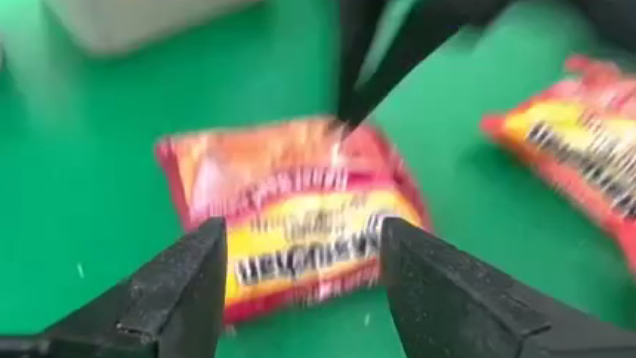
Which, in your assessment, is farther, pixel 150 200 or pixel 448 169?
pixel 448 169

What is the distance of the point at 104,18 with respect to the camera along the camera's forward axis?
310 millimetres

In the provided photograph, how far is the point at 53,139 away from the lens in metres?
0.297

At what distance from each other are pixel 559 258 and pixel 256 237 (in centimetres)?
18.7

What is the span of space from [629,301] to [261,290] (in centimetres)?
21.6

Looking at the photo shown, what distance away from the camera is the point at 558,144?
1.044 feet

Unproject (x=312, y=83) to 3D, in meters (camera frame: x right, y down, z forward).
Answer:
(-0.005, -0.072, 0.360)

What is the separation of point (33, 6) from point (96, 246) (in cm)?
23.3

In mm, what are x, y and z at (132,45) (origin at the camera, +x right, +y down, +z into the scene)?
(-141, -102, 347)

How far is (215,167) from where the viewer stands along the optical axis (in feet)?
0.897

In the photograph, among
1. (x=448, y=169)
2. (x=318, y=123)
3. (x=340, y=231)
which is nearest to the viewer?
(x=340, y=231)

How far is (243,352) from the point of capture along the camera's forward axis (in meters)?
0.247

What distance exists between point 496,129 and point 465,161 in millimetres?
29

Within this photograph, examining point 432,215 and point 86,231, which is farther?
point 432,215

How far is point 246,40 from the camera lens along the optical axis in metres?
0.375

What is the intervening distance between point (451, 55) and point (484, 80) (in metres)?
0.034

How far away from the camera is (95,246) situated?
26.4 cm

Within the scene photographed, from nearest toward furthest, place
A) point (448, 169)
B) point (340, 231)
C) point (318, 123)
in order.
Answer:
1. point (340, 231)
2. point (318, 123)
3. point (448, 169)

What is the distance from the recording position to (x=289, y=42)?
0.382 metres

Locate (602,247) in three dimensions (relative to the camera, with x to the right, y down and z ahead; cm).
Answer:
(17.4, 4.2, 31.9)

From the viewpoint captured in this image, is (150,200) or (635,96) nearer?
(150,200)

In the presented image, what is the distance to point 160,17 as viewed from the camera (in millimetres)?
346

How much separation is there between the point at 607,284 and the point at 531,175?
79mm
